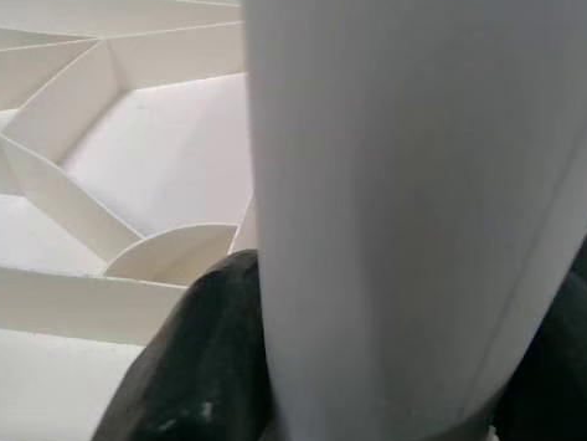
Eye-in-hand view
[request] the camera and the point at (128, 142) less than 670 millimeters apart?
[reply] yep
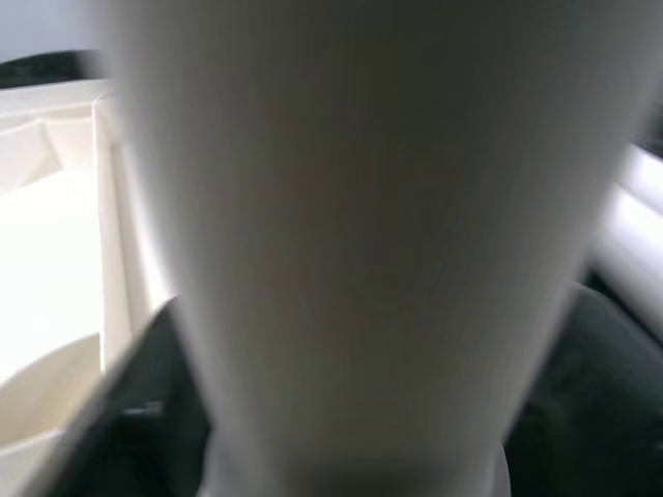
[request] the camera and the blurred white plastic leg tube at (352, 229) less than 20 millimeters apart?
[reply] nope
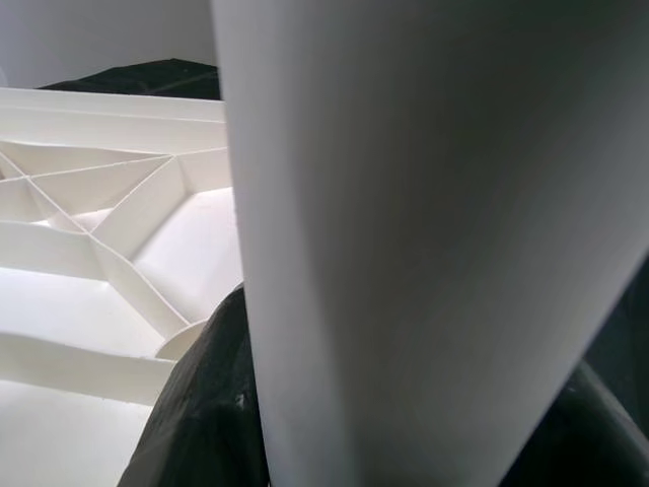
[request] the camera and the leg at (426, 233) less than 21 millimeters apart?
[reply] nope
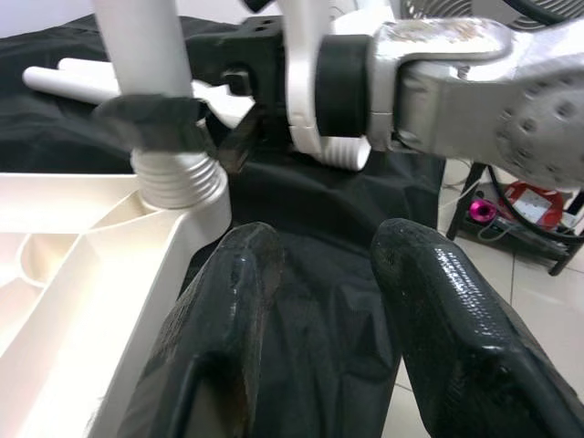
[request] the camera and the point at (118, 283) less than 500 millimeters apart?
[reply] yep
